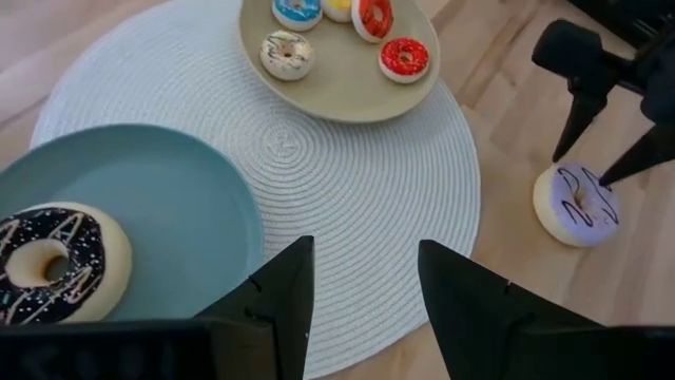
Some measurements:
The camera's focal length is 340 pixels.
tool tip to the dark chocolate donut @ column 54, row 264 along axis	8.4 cm
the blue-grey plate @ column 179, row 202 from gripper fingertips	19.9 cm
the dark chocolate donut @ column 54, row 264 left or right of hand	left
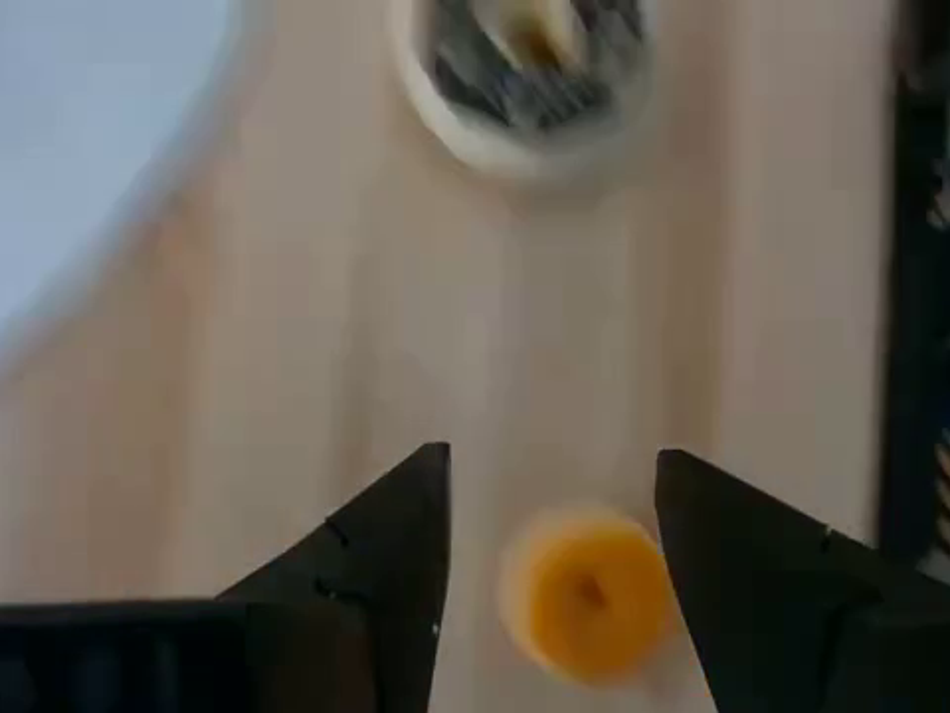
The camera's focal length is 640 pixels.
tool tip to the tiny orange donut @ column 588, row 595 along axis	6.1 cm
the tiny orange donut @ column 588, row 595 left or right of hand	right
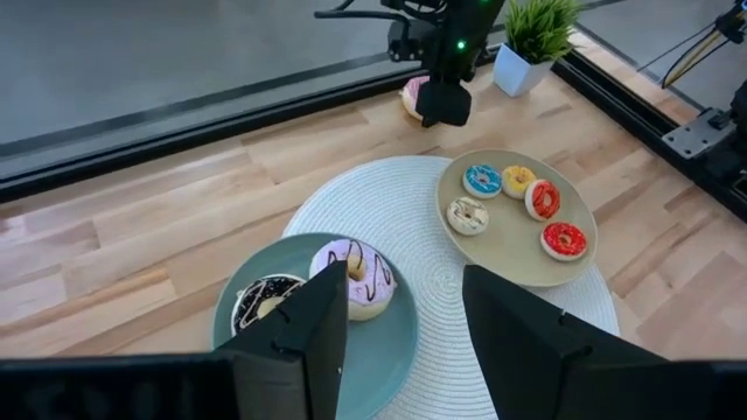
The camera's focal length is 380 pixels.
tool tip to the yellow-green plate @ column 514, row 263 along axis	28.6 cm
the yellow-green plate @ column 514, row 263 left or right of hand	right
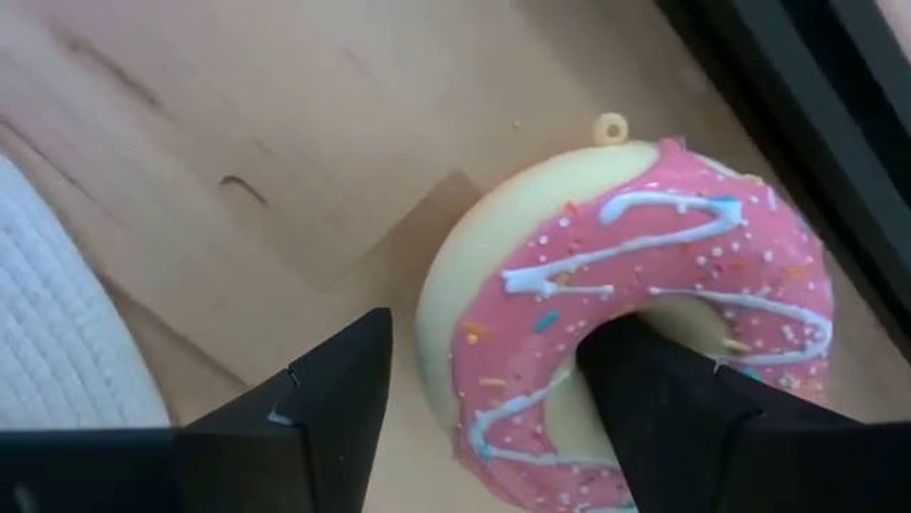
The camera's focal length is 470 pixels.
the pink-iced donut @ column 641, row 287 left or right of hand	right
